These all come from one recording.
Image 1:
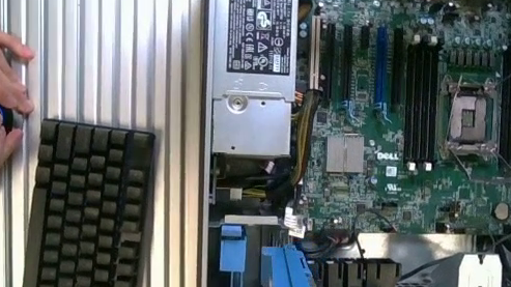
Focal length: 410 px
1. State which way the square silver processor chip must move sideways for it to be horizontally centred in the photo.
Left
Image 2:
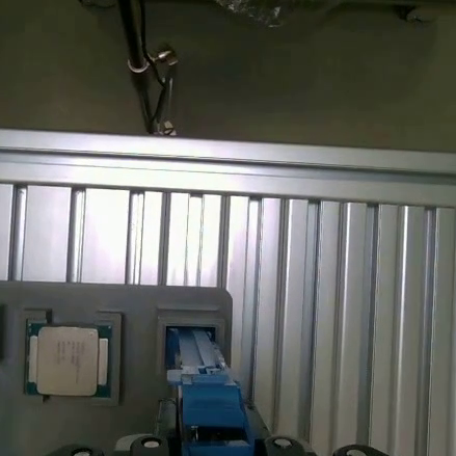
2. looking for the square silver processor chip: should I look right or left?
Left
